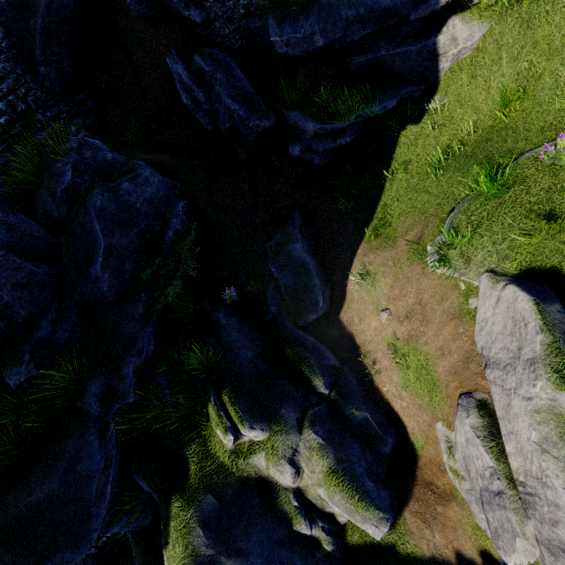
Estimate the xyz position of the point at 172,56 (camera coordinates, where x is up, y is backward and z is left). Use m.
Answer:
(7.77, -9.73, 3.79)

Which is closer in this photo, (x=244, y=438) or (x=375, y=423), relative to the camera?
(x=244, y=438)

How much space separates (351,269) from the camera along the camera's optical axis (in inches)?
308

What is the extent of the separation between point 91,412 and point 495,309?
7.58 m

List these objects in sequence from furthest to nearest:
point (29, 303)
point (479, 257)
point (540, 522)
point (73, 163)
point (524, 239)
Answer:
point (73, 163), point (29, 303), point (479, 257), point (524, 239), point (540, 522)

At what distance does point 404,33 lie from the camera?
6.52 m

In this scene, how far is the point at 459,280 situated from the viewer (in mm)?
5238

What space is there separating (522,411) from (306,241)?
6372 mm

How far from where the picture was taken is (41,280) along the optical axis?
6.47 metres

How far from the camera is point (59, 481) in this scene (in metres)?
5.17

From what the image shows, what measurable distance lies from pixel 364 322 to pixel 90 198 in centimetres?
755

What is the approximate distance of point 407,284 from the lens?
6.28 metres

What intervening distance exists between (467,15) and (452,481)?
9.30 m

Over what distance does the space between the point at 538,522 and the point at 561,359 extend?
1.83m

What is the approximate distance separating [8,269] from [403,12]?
9.80 metres

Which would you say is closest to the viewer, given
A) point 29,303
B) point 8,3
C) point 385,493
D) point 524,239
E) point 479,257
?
point 524,239

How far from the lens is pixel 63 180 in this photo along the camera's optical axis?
24.3 feet

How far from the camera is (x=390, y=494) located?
225 inches

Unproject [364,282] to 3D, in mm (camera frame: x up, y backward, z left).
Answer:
(-11, -7320, -2116)

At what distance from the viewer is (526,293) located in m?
3.76

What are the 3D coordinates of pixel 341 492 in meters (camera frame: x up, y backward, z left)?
(-3.99, -5.38, -1.12)

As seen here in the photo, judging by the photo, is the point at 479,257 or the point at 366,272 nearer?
the point at 479,257

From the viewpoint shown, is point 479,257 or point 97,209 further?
point 97,209
